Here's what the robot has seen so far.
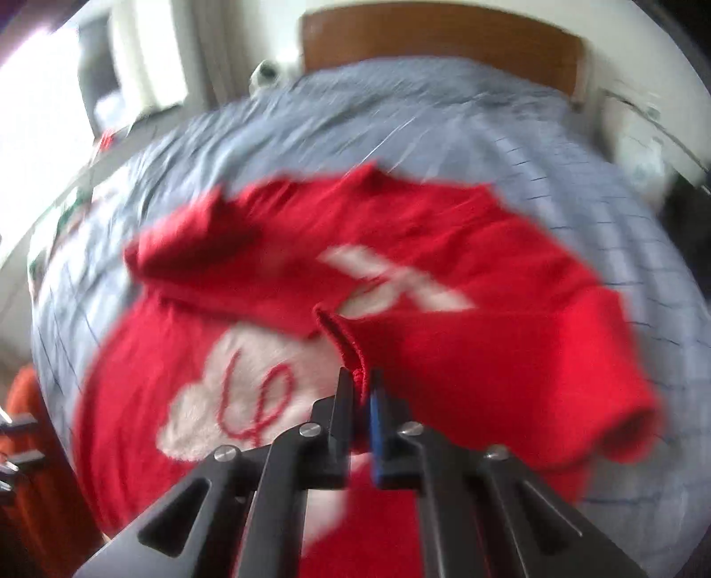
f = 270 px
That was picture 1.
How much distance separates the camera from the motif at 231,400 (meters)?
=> about 0.150 metres
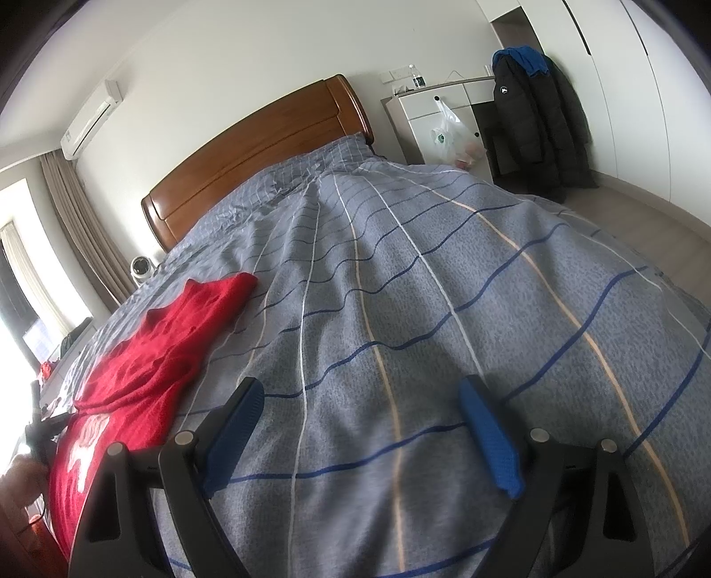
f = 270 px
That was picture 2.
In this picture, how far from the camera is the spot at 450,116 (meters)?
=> about 1.246 metres
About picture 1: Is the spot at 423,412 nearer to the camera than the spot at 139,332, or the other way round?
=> the spot at 423,412
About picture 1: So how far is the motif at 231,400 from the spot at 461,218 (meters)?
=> about 0.249 metres
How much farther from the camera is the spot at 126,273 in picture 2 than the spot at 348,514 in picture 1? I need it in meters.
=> 2.002 metres
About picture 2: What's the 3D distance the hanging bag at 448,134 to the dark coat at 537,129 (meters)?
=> about 0.564 metres
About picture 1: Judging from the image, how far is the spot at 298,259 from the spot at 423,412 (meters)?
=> about 0.155 metres
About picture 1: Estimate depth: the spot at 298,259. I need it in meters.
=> about 0.226 metres
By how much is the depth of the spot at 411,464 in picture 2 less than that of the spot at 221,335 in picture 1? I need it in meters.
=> 0.096 metres
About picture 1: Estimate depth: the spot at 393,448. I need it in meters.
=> about 0.073 metres
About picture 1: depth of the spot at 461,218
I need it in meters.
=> about 0.247 metres
